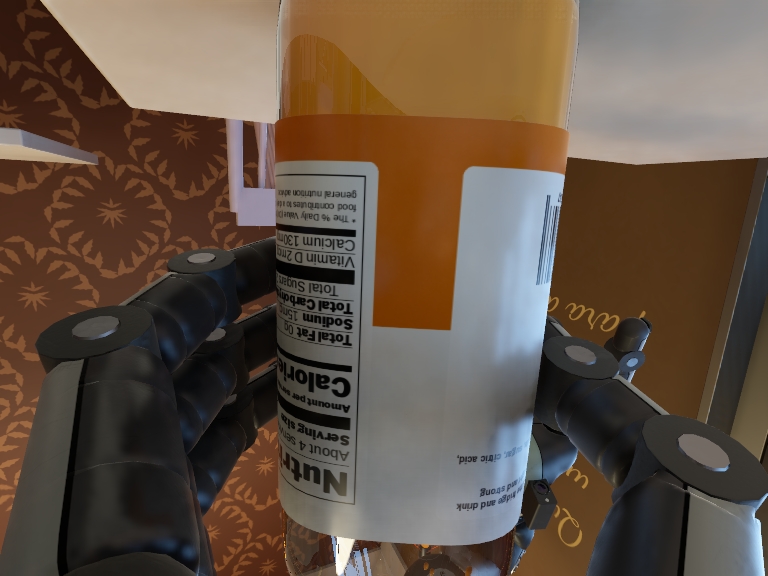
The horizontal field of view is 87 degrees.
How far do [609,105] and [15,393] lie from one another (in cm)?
206.7

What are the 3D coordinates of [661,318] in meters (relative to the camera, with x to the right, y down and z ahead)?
(0.631, 0.069, 0.913)

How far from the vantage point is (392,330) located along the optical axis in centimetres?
9.1

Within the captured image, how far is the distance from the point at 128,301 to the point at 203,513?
5.8cm

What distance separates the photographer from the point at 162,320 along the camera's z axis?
0.079 metres

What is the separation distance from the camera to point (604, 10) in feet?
0.403

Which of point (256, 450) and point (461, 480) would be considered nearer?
point (461, 480)

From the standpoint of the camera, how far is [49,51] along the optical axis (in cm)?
135.4

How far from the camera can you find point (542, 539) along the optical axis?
128.3 cm

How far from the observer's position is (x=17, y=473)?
1.585m

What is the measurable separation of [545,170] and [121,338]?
89 millimetres

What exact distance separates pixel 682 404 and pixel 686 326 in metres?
0.174

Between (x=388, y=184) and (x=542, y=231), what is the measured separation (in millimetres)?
36

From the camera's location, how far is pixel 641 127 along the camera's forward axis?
297 millimetres

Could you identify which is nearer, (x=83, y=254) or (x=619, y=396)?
(x=619, y=396)

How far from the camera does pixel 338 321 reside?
3.62 inches

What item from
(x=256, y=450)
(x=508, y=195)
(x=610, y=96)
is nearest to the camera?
(x=508, y=195)

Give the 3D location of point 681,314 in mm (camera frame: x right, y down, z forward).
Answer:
(648, 58, 874)

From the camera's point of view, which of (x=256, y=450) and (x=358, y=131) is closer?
(x=358, y=131)

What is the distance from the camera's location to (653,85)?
0.640ft

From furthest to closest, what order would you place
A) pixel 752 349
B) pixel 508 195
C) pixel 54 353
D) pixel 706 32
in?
pixel 752 349, pixel 706 32, pixel 508 195, pixel 54 353

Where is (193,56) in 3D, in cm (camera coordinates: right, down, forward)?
(-8.7, -10.5, 18.3)

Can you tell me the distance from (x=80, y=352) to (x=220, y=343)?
4.4 centimetres
